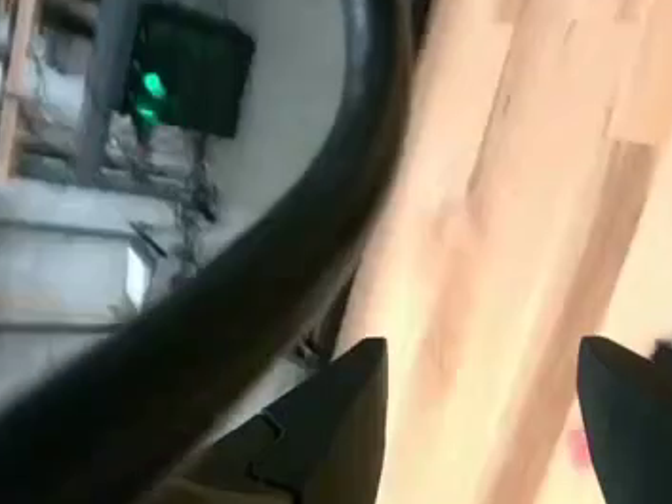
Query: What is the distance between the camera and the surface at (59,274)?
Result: Roughly 3.422 metres.
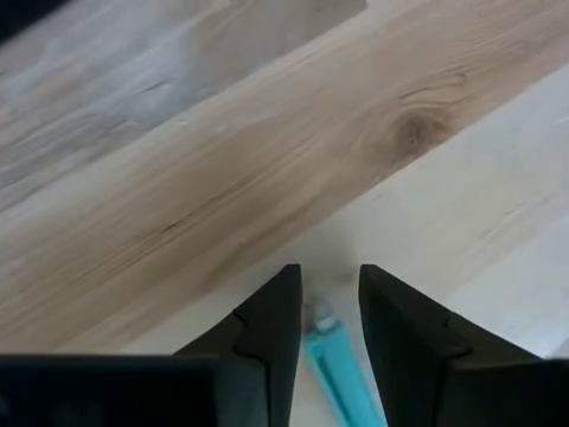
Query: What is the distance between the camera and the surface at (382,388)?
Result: Roughly 0.086 metres.
